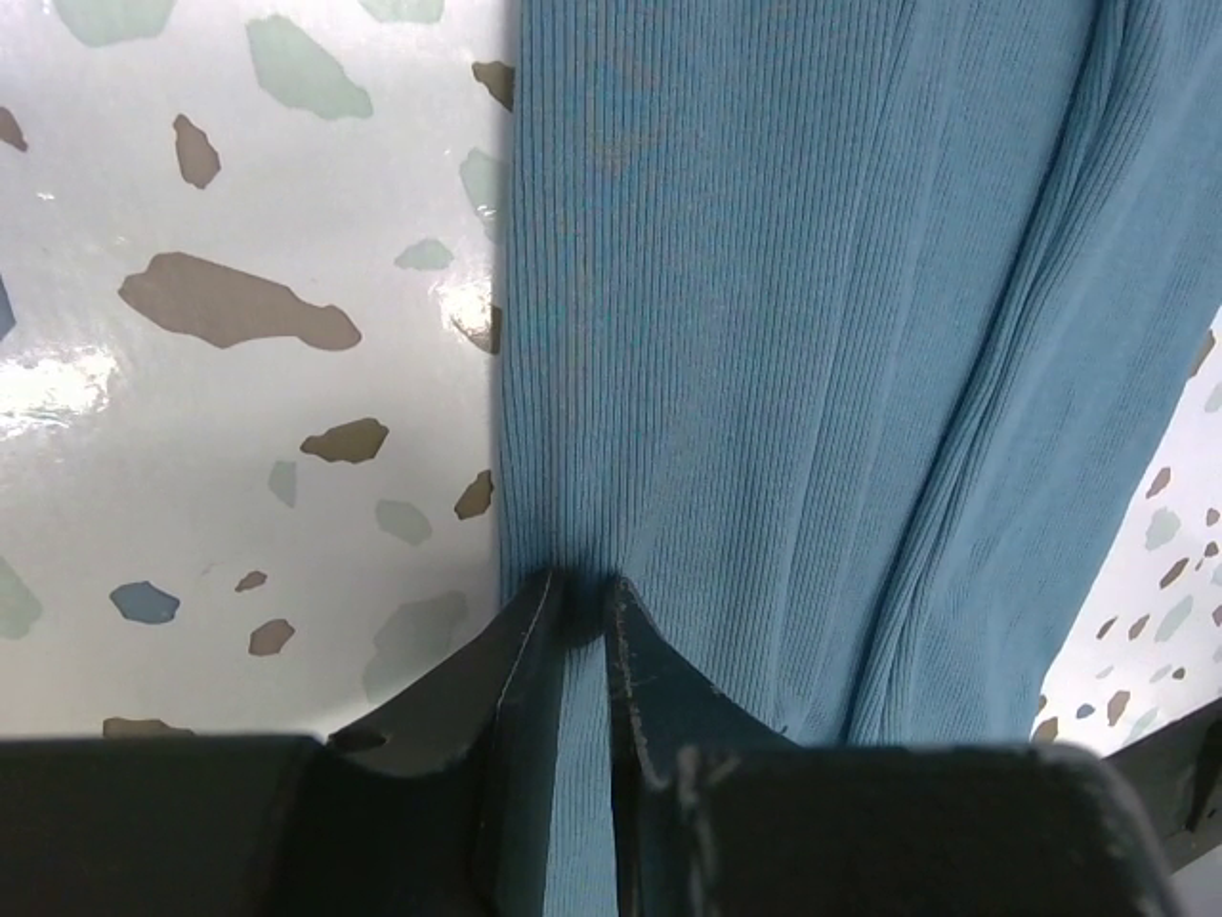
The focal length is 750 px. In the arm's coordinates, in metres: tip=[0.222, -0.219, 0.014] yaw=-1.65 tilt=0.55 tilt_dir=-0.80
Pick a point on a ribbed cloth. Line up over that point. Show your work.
Ribbed cloth: at (863, 276)
Spot straight below the gripper: (576, 579)
Offset right in the image ≈ 0.066 m
Offset up in the image ≈ 0.056 m
Image right, in the arm's axes = (cos(yaw), sin(yaw)) = (cos(-1.65), sin(-1.65)) = (-0.079, -0.997)
Image up, in the arm's axes = (-sin(yaw), cos(yaw)) = (0.997, -0.079)
Move = offset right × image right + offset up × image up = 0.066 × (-0.079, -0.997) + 0.056 × (0.997, -0.079) = (0.051, -0.070) m
Target = tip + move = (0.222, -0.219) + (0.051, -0.070) = (0.273, -0.289) m
Distance to move = √(0.051² + (-0.070)²) = 0.087 m
Already lined up (within 0.02 m)? 0.087 ≥ 0.02, so no
